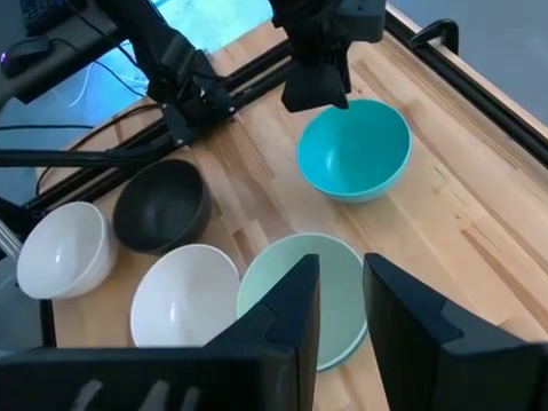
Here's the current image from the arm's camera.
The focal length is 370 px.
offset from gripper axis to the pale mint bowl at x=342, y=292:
3 centimetres to the right and 19 centimetres down
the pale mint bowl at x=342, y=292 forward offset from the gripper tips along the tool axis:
28 centimetres
